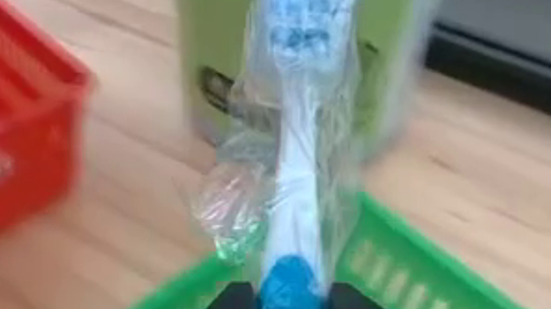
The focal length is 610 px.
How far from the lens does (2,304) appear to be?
21.1cm

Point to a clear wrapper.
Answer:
(285, 144)

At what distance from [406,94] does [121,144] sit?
0.421 ft

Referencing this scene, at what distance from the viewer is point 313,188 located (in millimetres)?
108

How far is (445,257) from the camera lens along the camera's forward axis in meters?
0.17

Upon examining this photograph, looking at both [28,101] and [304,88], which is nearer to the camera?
[304,88]

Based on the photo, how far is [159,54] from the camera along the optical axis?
32.9 cm

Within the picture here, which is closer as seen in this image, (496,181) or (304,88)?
(304,88)

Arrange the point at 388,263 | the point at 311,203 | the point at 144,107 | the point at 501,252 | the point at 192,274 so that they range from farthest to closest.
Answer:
the point at 144,107 > the point at 501,252 > the point at 388,263 > the point at 192,274 > the point at 311,203

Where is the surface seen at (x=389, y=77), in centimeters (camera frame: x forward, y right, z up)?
(24.2, 4.4, 3.0)

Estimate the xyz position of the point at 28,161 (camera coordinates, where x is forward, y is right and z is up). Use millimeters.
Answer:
(218, -91, -2)

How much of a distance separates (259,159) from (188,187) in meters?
0.15

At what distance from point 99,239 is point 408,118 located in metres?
0.16

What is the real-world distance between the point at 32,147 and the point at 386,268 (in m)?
0.13

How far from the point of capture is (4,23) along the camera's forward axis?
0.819ft

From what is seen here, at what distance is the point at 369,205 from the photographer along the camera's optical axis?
17.9cm

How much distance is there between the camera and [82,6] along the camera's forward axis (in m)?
0.36

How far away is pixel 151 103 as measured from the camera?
0.30m
